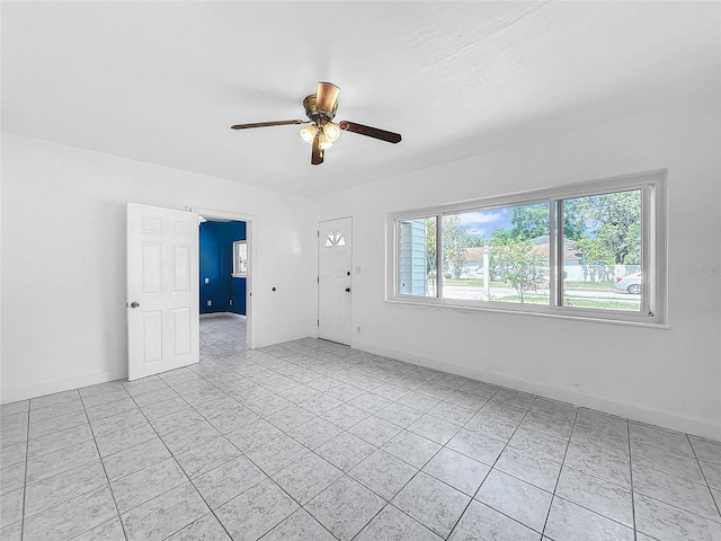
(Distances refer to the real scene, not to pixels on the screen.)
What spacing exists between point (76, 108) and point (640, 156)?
15.7 ft

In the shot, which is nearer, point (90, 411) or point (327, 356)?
point (90, 411)

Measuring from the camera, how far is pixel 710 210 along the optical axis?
222cm

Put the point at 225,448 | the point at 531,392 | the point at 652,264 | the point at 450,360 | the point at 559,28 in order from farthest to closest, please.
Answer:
the point at 450,360
the point at 531,392
the point at 652,264
the point at 225,448
the point at 559,28

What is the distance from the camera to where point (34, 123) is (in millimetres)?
2615

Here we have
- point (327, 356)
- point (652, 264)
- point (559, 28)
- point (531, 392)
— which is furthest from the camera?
point (327, 356)

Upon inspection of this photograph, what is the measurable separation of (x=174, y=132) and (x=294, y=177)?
1647 mm

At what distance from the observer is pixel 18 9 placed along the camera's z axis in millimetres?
1469

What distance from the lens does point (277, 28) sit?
1.58m

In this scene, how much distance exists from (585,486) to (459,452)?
735 millimetres

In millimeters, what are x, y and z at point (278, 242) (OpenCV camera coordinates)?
(-1439, -486, 5059)

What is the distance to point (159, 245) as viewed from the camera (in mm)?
3619

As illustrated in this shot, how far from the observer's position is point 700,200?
2.26 meters

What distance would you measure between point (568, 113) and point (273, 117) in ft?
8.26

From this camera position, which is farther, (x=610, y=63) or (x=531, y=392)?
(x=531, y=392)

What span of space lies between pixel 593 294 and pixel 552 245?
0.60 meters

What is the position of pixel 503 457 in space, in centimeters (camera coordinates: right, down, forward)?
(101, 132, 203)

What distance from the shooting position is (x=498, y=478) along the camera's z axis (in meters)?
1.82

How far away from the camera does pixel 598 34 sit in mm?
1607

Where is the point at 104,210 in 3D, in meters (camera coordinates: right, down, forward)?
(-2.98, -0.70, 3.34)

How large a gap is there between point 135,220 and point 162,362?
1.78m

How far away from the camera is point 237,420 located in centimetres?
249
